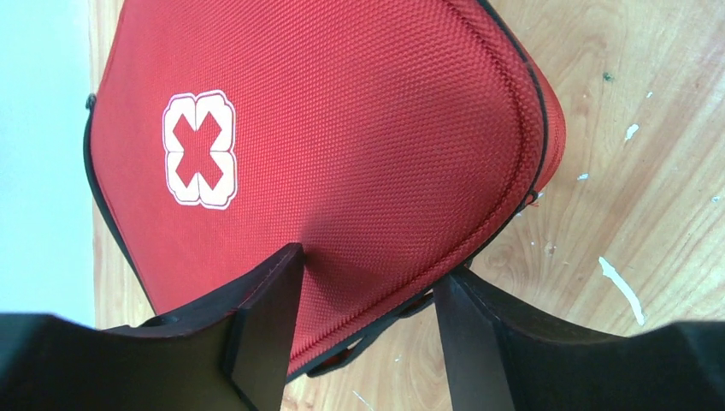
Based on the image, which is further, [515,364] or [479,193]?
[479,193]

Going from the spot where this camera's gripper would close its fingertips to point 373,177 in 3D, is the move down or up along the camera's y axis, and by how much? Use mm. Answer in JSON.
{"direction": "up", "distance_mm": 29}

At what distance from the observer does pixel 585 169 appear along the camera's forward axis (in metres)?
0.170

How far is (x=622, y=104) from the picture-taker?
0.516ft

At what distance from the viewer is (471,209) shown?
106 millimetres

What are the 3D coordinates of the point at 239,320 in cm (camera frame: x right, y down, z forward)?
(-2.8, 2.4, 7.9)

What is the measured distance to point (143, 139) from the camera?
0.667 feet

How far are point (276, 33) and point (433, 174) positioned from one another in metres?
0.078

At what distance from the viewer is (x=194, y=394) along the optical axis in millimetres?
61

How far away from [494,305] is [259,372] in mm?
60

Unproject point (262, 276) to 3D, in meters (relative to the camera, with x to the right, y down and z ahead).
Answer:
(-0.031, 0.019, 0.107)

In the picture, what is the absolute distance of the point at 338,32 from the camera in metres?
0.119

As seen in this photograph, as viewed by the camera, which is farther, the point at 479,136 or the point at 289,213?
the point at 289,213

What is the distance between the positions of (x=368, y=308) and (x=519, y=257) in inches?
4.02

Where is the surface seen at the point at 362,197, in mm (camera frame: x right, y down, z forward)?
(-2, -4, 124)

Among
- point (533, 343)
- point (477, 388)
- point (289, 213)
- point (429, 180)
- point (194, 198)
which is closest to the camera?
point (533, 343)

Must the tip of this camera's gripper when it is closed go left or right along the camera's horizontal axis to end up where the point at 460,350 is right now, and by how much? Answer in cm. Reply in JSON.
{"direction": "right", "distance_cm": 2.6}

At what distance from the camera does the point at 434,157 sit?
0.109 m

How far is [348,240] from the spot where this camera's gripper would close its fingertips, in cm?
2.1

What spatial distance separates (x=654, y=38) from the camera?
0.148 metres

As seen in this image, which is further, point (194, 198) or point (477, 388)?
point (194, 198)

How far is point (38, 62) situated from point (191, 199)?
44.1 centimetres

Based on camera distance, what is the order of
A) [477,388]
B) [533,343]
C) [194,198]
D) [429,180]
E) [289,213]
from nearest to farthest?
[533,343]
[477,388]
[429,180]
[289,213]
[194,198]

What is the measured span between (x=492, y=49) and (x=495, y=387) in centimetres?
8.2

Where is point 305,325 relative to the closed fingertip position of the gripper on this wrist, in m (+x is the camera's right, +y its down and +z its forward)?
(-0.025, 0.028, -0.002)

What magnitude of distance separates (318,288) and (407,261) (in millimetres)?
41

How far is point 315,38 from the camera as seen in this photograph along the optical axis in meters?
0.124
